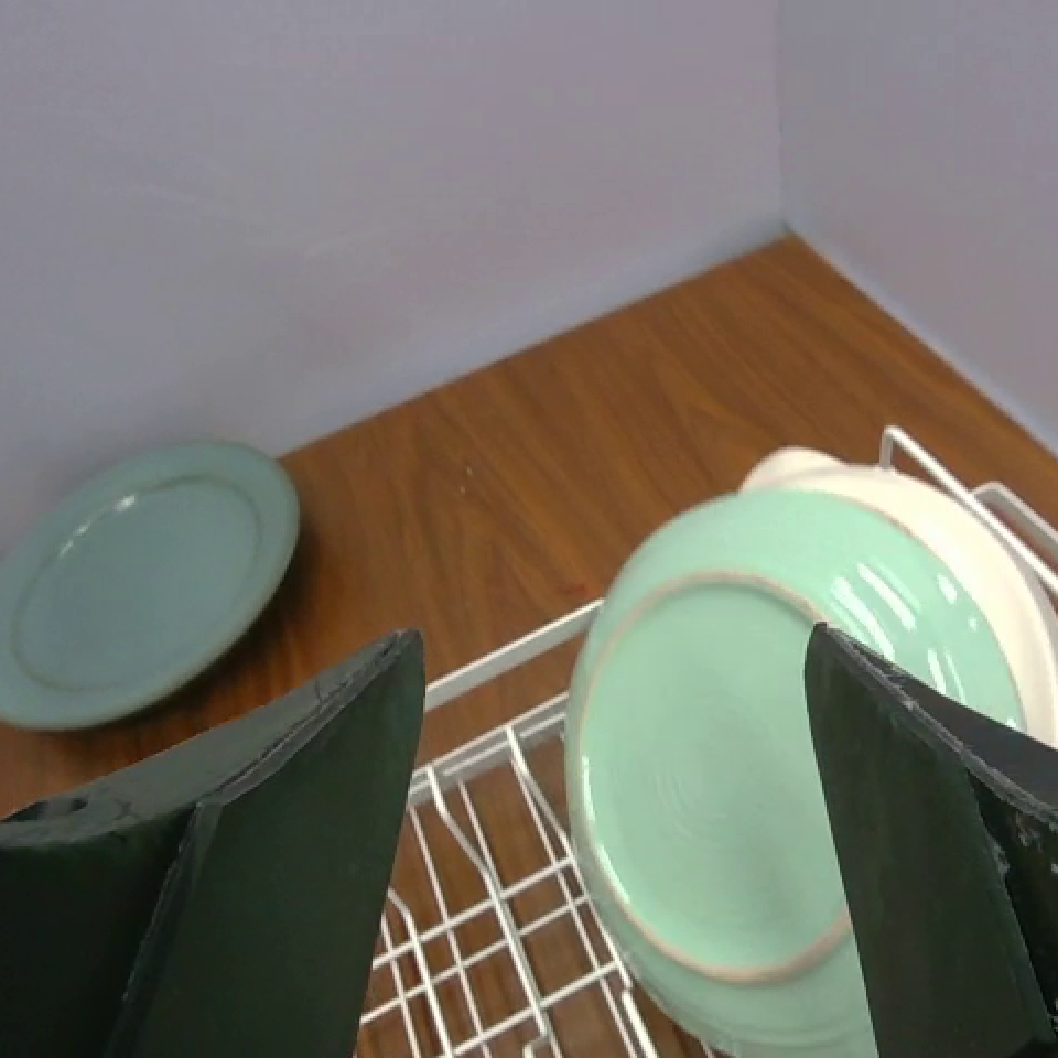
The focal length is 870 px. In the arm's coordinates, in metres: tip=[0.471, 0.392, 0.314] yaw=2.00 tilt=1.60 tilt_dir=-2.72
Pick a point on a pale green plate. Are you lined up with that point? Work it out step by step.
Pale green plate: pixel (706, 860)
Spot straight below the gripper: (704, 956)
Gap right in the image ≈ 0.004 m
Gap up in the image ≈ 0.027 m
Image right, in the arm's axes = (cos(yaw), sin(yaw)) = (cos(2.00), sin(2.00)) = (-0.416, 0.909)
Image up, in the arm's axes = (-sin(yaw), cos(yaw)) = (-0.909, -0.416)
Move = gap right * image right + gap up * image up = 0.004 * (-0.416, 0.909) + 0.027 * (-0.909, -0.416) = (-0.026, -0.008) m
Target = tip + move = (0.471, 0.392) + (-0.026, -0.008) = (0.445, 0.384) m
Length of the move = sqrt((-0.026)^2 + (-0.008)^2) = 0.027 m
Lined up (within 0.02 m)? 0.027 >= 0.02, so no
